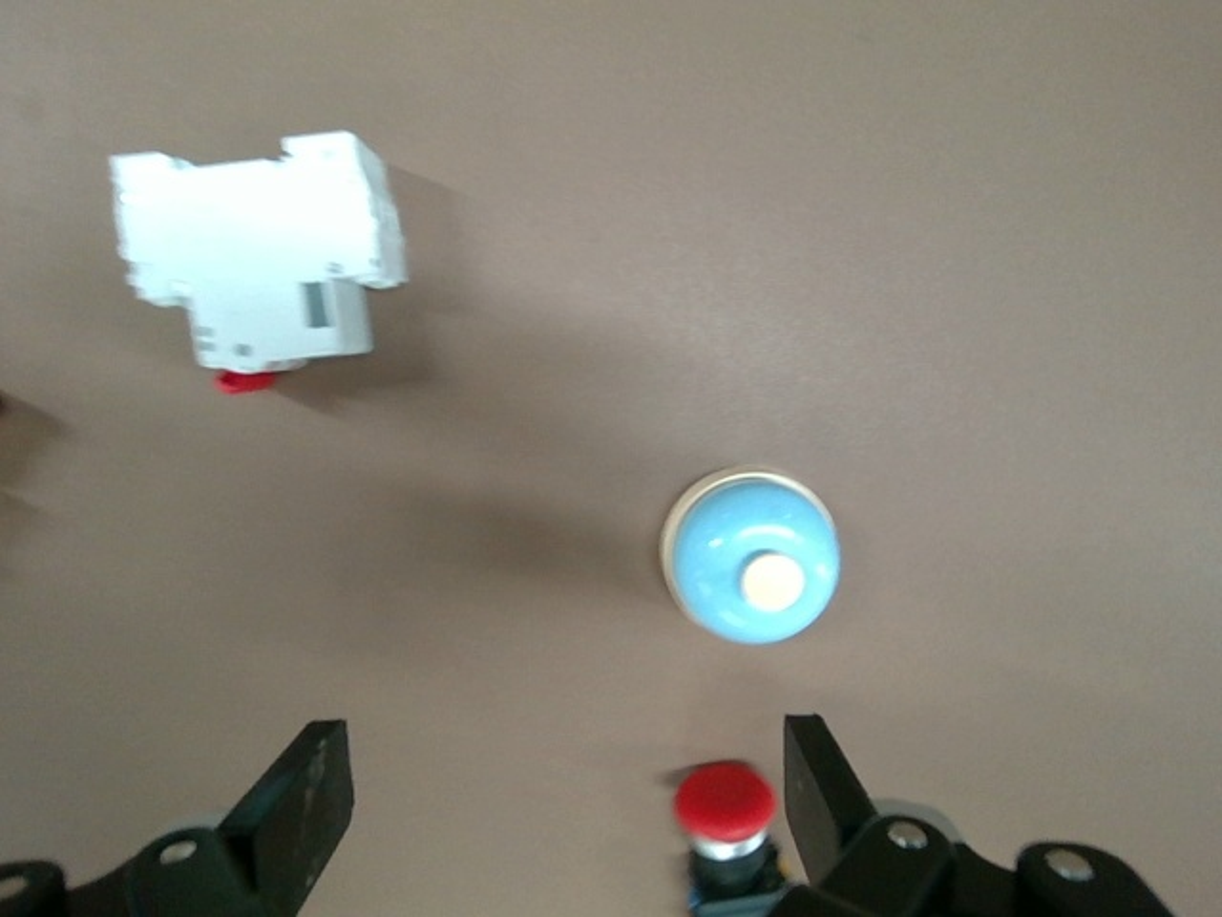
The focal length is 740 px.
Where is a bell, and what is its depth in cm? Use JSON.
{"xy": [749, 556], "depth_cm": 24.4}
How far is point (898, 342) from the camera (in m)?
0.27
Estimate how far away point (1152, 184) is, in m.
0.27
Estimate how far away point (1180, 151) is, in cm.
26.3
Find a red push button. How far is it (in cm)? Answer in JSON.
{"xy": [728, 803], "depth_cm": 27.3}
